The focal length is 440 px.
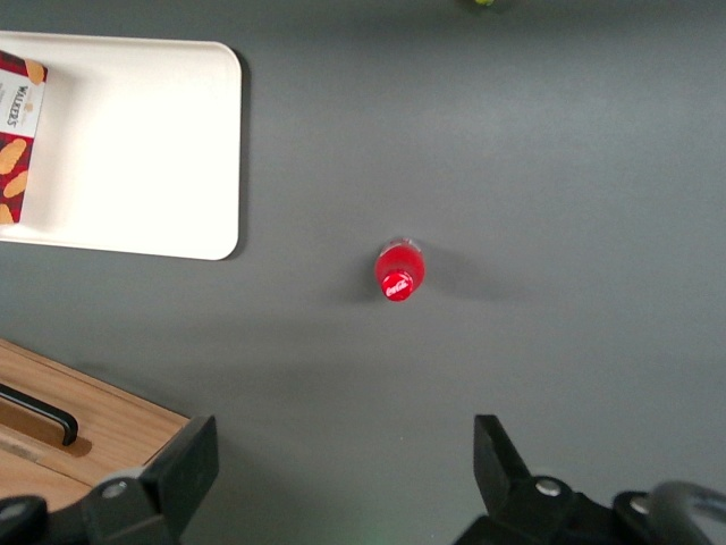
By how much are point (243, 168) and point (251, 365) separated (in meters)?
0.262

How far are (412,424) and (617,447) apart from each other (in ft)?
0.896

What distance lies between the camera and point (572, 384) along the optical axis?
56.6cm

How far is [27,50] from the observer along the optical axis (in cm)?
54.8

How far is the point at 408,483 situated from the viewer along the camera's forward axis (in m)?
0.608

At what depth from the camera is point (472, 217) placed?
54.0 centimetres

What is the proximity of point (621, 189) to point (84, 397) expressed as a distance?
0.750m

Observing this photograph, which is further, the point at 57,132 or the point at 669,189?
the point at 57,132

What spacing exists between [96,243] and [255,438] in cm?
34.5

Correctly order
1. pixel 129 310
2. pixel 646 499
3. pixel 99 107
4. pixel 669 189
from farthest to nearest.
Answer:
pixel 129 310
pixel 99 107
pixel 669 189
pixel 646 499

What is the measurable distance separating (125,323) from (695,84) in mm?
774

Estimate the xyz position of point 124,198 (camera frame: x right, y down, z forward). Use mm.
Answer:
(-321, -99, 571)

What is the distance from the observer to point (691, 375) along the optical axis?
0.551 metres

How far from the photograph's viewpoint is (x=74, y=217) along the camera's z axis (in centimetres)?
58.0

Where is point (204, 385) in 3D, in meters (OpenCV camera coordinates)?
(-0.229, 0.157, 0.609)

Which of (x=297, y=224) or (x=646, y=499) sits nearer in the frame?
(x=646, y=499)

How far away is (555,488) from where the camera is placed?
0.093 meters

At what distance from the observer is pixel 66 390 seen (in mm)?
599

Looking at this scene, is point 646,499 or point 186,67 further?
point 186,67

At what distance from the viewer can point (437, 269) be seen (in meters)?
0.555

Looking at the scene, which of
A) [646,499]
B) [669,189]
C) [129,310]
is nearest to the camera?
[646,499]

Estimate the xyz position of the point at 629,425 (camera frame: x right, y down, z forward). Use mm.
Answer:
(342, 200, 568)

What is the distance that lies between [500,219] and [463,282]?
0.090 metres
